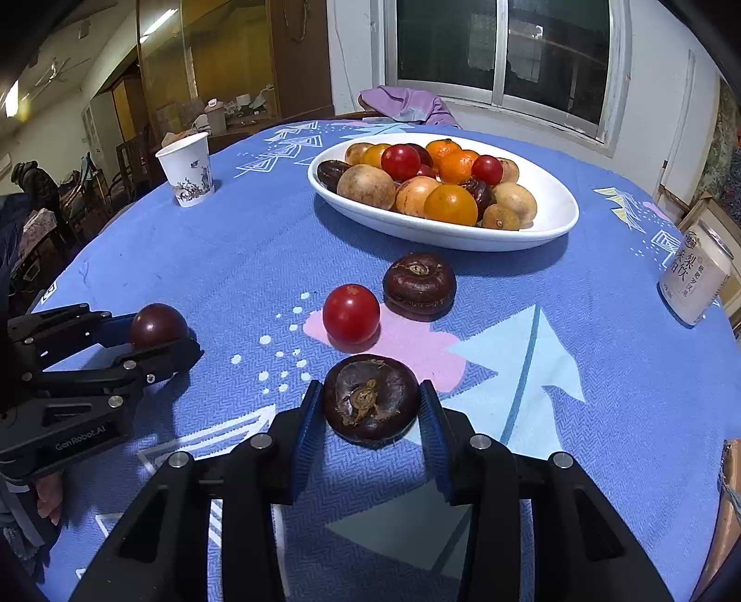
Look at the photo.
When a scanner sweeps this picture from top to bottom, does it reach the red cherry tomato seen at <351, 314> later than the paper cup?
Yes.
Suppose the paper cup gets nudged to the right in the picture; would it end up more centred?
Yes.
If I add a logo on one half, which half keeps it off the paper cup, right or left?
Right.
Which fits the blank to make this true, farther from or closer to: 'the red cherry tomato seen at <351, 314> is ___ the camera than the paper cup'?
Closer to.
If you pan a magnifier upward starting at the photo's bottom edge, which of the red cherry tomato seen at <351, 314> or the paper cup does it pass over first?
The red cherry tomato.
